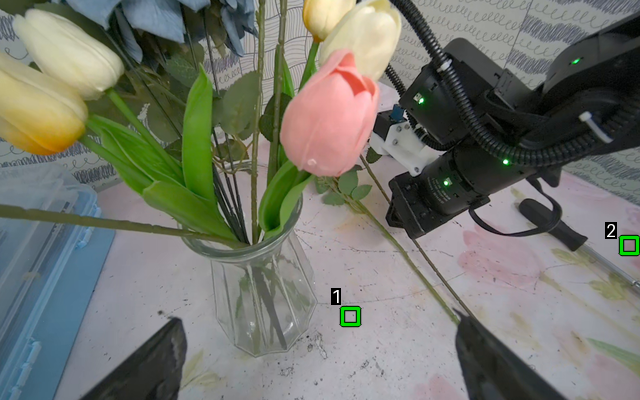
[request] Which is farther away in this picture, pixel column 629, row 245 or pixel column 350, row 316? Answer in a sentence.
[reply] Between pixel column 629, row 245 and pixel column 350, row 316, the one lying at greater depth is pixel column 629, row 245.
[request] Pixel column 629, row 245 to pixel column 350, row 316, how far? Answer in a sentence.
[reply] Measured in 3D, the distance from pixel column 629, row 245 to pixel column 350, row 316 is 411 mm.
